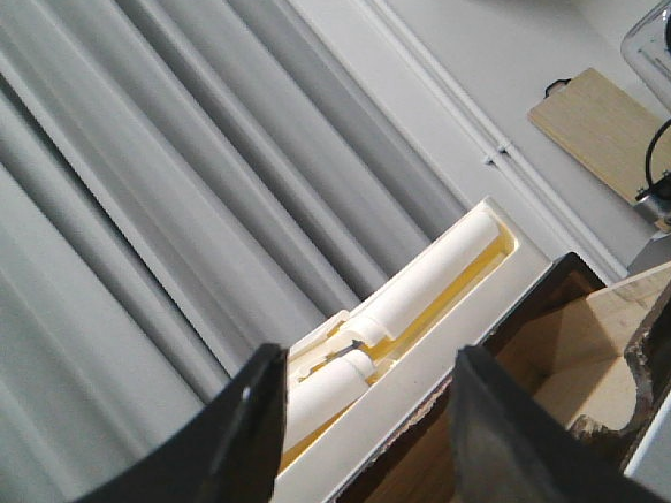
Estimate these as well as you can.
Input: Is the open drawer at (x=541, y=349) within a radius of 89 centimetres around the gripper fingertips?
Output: yes
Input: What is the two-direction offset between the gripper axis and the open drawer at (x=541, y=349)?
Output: right 15.2 centimetres, down 19.9 centimetres
